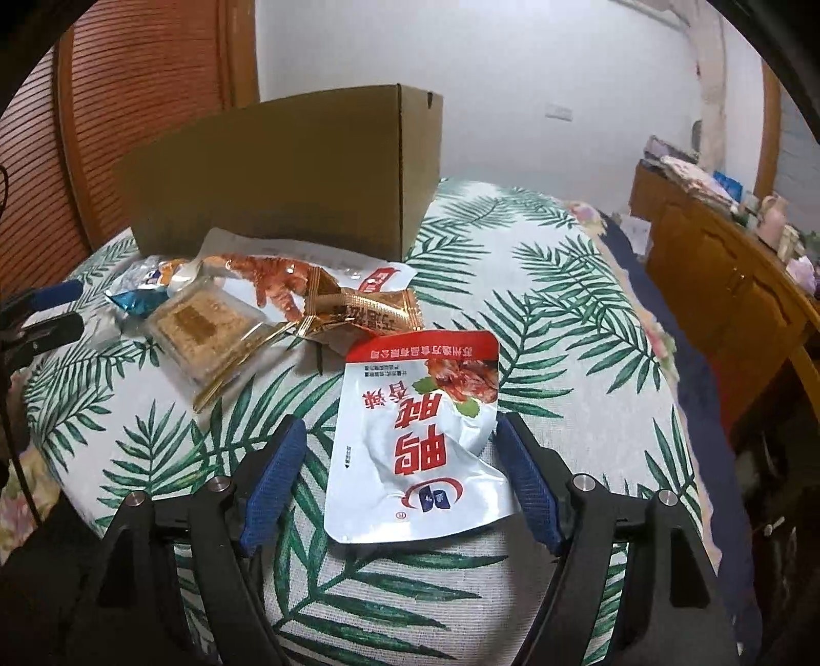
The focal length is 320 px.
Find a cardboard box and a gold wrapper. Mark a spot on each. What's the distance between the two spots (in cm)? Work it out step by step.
Cardboard box: pixel (331, 167), depth ≈ 17.0 cm
Gold wrapper: pixel (385, 313), depth ≈ 14.2 cm
Difference in the image plane ≈ 10.0 cm
Depth difference = 17.0 − 14.2 = 2.8 cm
Straight-line distance = √(difference in the image plane² + depth difference²) = √(10.0² + 2.8²) = 10.4 cm
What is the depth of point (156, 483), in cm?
9.6
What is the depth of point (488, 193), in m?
0.355
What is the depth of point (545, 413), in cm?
12.7
